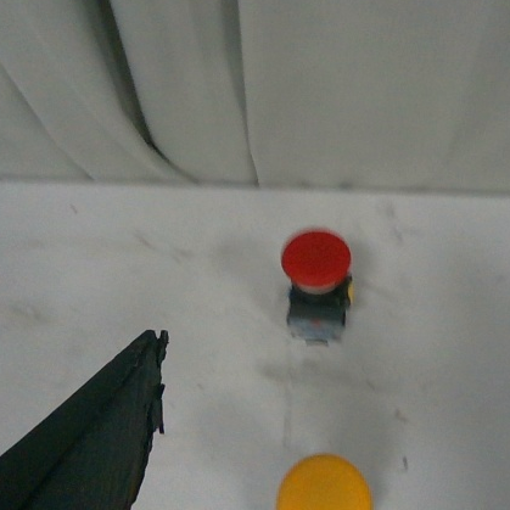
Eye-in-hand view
(1) With a dark bar growing down from the image's top, would the yellow cap at x=323, y=482 stay uncovered longer than the red-capped button at x=315, y=257?
Solution: Yes.
(2) If a banner gradually covered the image from the top down, which of the red-capped button at x=315, y=257 or the yellow cap at x=323, y=482 would be hidden first?
Solution: The red-capped button.
